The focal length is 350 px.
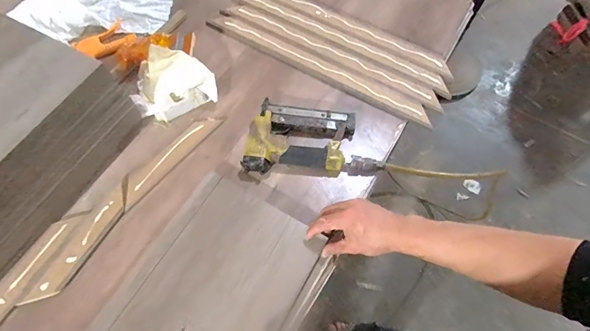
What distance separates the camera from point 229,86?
695 millimetres

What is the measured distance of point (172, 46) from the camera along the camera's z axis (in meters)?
0.697

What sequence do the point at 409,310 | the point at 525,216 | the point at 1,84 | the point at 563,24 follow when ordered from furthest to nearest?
1. the point at 563,24
2. the point at 525,216
3. the point at 409,310
4. the point at 1,84

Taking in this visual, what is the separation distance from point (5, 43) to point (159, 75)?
0.218 m

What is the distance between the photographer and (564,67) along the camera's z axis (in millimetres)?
1905

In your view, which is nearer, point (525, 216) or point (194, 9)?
point (194, 9)

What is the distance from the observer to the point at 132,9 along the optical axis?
76.3 centimetres

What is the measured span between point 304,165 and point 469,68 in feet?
5.467

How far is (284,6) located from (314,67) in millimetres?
181

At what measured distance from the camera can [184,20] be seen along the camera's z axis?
0.757 m

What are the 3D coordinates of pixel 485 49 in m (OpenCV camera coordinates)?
(1.096, -0.670, 1.993)

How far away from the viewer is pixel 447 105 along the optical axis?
1778 mm

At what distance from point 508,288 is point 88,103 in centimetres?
61.2

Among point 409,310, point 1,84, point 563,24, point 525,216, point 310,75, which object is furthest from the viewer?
point 563,24

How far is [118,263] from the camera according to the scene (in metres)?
0.550

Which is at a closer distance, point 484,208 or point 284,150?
point 284,150

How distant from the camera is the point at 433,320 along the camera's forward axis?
136.7cm

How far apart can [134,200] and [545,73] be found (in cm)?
220.3

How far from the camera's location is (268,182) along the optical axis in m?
0.613

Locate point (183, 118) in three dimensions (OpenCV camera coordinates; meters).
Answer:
(-0.214, -0.091, 0.663)

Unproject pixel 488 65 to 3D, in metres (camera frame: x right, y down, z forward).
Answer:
(1.094, -0.569, 1.955)

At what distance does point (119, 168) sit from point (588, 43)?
2397 millimetres

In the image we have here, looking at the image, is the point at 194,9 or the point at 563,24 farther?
the point at 563,24
